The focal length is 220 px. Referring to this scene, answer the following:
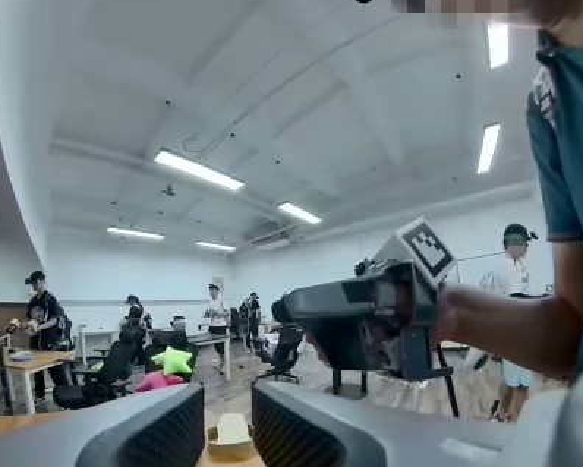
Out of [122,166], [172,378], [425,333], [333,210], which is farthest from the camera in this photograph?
[333,210]

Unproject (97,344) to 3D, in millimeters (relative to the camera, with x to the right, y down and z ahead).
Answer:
(-4336, 2428, 3301)

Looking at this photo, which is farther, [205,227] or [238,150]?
[205,227]

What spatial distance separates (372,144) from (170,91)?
128.41 inches

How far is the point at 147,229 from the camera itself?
14.984 ft

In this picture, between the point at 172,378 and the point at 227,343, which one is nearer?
the point at 172,378

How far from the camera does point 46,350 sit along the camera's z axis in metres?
1.291

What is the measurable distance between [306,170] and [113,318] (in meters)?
5.587

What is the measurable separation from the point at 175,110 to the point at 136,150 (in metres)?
0.950

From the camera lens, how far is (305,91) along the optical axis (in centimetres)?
280.8

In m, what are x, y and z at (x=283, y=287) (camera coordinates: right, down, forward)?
(-0.188, 1.447, 5.859)

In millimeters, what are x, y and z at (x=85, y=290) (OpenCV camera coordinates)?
(-4746, 1160, 3587)

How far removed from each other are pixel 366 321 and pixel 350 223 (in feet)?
17.063

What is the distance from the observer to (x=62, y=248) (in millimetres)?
3386

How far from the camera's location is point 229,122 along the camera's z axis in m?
2.917

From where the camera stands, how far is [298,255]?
19.601ft

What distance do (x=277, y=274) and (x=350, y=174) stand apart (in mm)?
3119

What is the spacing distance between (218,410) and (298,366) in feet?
6.757

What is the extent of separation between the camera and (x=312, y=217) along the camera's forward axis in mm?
4429

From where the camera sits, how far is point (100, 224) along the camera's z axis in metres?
3.991

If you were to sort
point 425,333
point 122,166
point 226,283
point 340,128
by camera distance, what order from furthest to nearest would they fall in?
1. point 226,283
2. point 340,128
3. point 122,166
4. point 425,333

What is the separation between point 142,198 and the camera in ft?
12.694

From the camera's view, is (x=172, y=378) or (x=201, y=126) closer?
(x=172, y=378)
